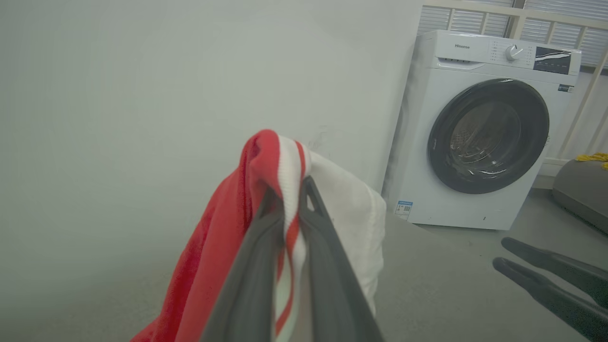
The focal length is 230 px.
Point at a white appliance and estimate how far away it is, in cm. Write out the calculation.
Location: (490, 84)
Edge pixels: (458, 226), (501, 38)
Size in pixels = √((501 - 458)² + (226 - 38)²) = 193 px
Physical size ≈ 82.1 cm
Depth = focal length · physical size / size in pixels = 230 · 82.1 / 193 = 97.8 cm
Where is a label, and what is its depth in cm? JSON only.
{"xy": [404, 205], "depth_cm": 110.7}
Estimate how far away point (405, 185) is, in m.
1.04
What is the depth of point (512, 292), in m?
0.38
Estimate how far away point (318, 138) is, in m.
0.75
